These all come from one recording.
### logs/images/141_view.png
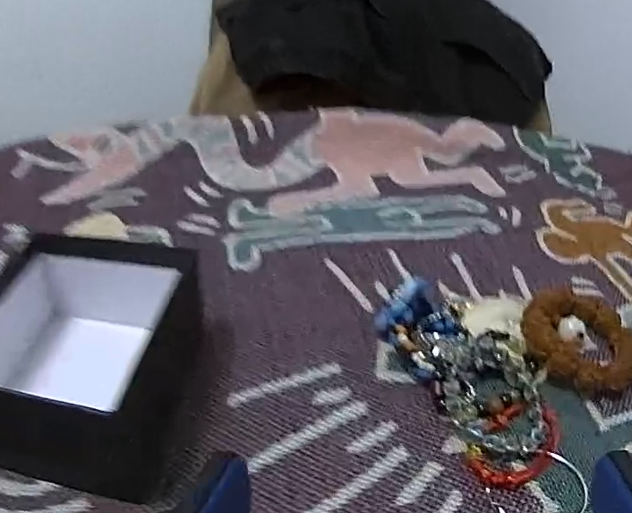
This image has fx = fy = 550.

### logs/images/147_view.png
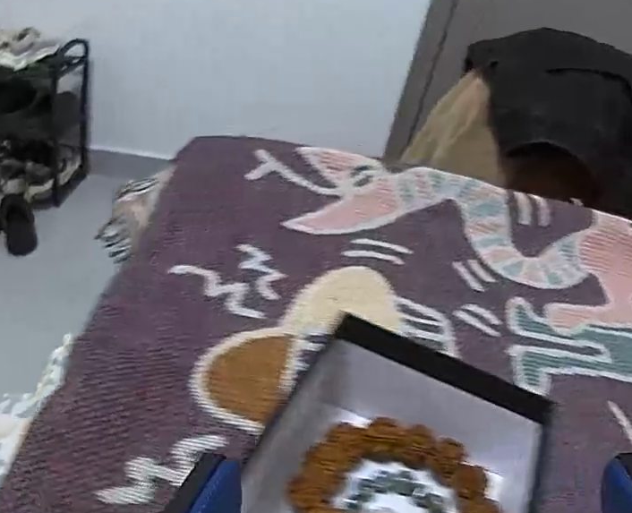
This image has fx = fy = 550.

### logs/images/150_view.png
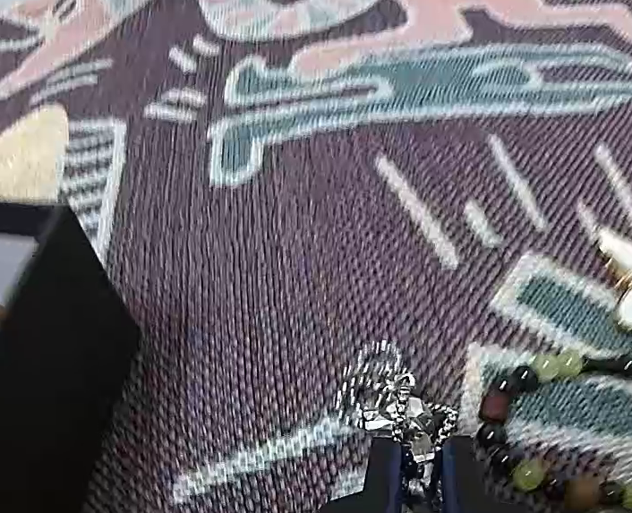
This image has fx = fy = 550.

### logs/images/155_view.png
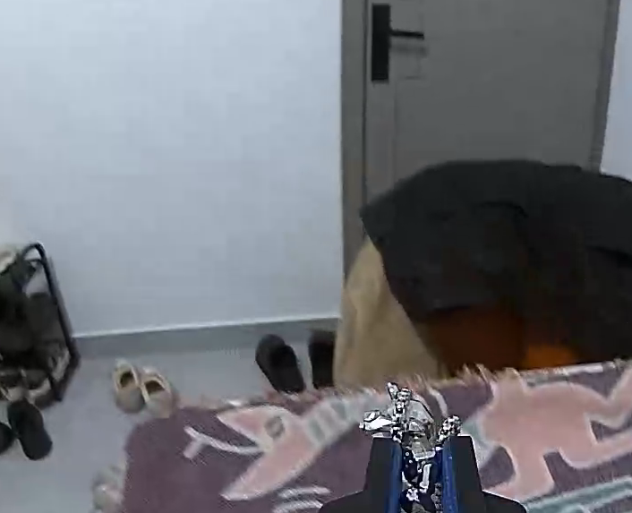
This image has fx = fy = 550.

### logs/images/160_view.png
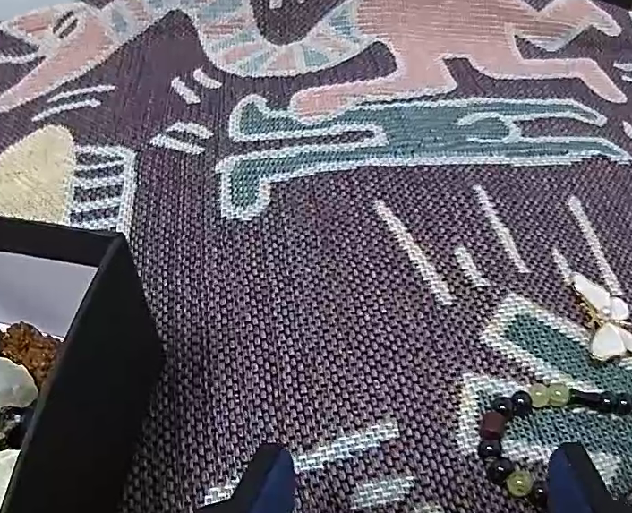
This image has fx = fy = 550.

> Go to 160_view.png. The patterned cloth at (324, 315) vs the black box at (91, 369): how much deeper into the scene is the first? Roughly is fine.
approx. 0.07 m
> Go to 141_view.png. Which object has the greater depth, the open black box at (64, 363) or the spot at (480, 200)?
the spot at (480, 200)
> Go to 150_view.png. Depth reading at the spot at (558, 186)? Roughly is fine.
approx. 0.20 m
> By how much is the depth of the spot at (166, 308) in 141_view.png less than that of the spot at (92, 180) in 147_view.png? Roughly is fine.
1.59 m
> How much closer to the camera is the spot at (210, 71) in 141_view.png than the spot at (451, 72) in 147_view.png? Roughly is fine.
0.87 m
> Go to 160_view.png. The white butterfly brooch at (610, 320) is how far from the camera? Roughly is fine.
approx. 0.19 m
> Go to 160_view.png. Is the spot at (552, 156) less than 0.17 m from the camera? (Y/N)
N
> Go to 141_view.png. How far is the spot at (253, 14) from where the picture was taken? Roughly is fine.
approx. 0.71 m
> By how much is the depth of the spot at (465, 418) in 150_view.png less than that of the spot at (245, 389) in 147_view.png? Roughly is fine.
0.13 m
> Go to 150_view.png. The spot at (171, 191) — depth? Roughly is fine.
approx. 0.22 m
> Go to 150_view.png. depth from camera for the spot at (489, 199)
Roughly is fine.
approx. 0.20 m
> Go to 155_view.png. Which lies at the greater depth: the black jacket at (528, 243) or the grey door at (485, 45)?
the grey door
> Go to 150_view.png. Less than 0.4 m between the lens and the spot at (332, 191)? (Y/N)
Y
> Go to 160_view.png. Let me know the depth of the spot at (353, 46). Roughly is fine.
approx. 0.34 m
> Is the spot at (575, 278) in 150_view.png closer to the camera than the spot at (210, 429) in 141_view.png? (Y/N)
Y
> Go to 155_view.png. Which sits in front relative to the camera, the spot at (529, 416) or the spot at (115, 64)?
the spot at (529, 416)
